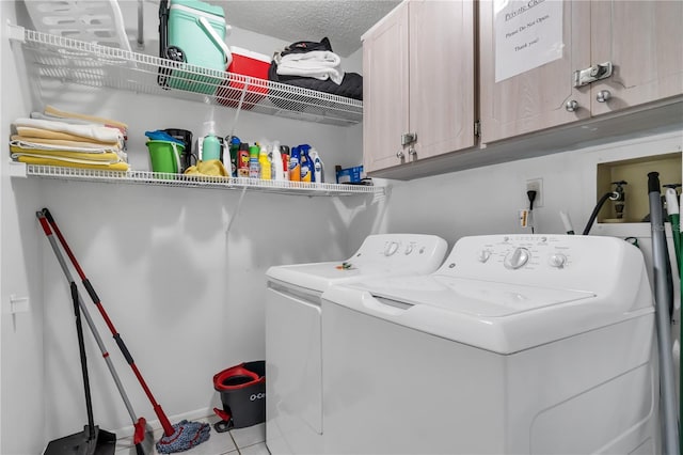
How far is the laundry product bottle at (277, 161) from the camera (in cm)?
215.6
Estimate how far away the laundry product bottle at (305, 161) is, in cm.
230.3
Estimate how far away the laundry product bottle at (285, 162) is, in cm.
224.4
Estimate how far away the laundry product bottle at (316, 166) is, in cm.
233.2
